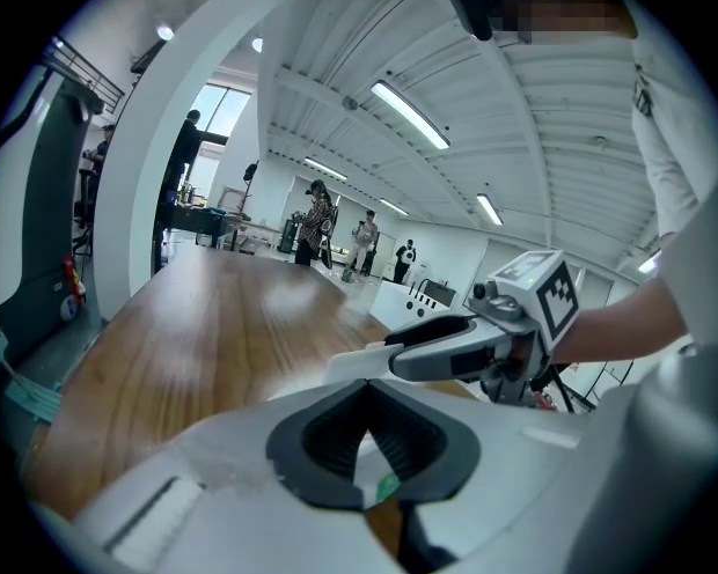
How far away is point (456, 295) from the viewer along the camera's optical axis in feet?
13.974

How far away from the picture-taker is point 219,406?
13.4 centimetres

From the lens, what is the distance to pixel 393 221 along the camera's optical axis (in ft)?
15.995

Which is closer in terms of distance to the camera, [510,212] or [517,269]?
[517,269]

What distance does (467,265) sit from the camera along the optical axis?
4118 mm

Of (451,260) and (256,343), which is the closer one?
(256,343)

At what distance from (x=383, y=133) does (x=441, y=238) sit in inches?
130.70

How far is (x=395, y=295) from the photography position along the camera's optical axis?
8.125 ft

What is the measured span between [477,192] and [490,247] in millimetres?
1645

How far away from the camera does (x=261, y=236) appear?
16.480 feet

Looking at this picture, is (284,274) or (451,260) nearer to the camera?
(284,274)

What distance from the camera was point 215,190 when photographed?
413.7 cm

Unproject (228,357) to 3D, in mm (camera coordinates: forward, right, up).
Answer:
(202, -181, -97)

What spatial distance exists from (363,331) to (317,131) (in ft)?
13.709

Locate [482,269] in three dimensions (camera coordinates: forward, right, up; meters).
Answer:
(3.946, 3.167, 0.469)

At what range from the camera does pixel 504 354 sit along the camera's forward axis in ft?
0.415

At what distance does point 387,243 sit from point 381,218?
29.94 inches
